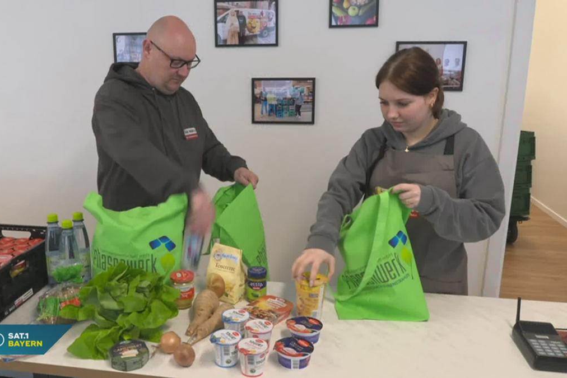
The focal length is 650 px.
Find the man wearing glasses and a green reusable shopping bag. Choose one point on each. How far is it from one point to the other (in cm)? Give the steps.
Man wearing glasses: pixel (158, 131), depth ~ 209.5 cm
Green reusable shopping bag: pixel (379, 264), depth ~ 166.9 cm
Offset across the image ~ 72.4 cm
Depth offset = 209.5 - 166.9 = 42.6 cm
Total distance = sqrt(offset across the image**2 + depth offset**2) = sqrt(72.4**2 + 42.6**2) = 84.0 cm
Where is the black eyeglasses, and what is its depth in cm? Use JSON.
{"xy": [179, 61], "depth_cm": 203.6}
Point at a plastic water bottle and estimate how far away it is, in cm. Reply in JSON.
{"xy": [52, 245], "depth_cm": 191.5}
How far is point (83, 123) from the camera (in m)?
3.14
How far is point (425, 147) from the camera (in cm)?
187.3
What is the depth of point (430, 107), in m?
1.86
